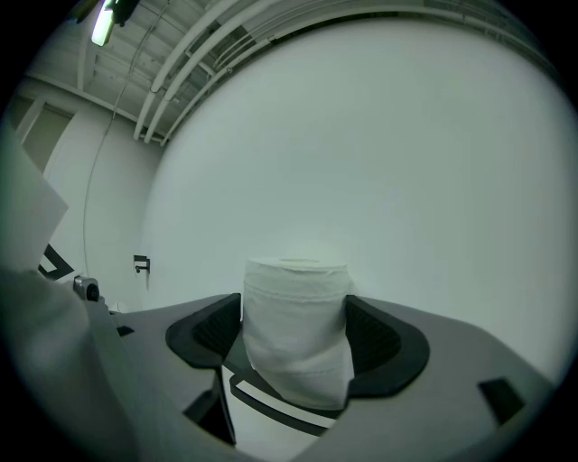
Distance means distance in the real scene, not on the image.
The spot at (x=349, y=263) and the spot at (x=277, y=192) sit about 5.9 in from each other.
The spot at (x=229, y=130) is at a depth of 14.1 in.
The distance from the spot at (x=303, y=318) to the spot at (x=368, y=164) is 7.2 in.
